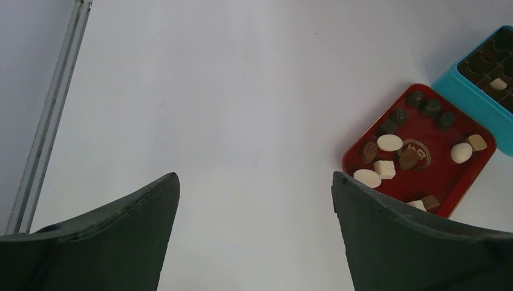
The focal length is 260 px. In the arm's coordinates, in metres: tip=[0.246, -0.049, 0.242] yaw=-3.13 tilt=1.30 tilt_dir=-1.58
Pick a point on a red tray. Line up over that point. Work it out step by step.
Red tray: at (444, 180)
Where the gripper would land: (247, 227)
Gap right in the image ≈ 0.312 m
Gap up in the image ≈ 0.070 m
Image right, in the arm's axes = (cos(yaw), sin(yaw)) = (cos(-3.13), sin(-3.13)) = (-1.000, -0.012)
Image up, in the arm's axes = (-sin(yaw), cos(yaw)) = (0.012, -1.000)
Move = gap right * image right + gap up * image up = 0.312 * (-1.000, -0.012) + 0.070 * (0.012, -1.000) = (-0.311, -0.074) m
New position = tip + move = (0.246, -0.049) + (-0.311, -0.074) = (-0.065, -0.123) m
Length of the move = sqrt((-0.311)^2 + (-0.074)^2) = 0.320 m
Lined up already (within 0.02 m)? 0.320 >= 0.02, so no
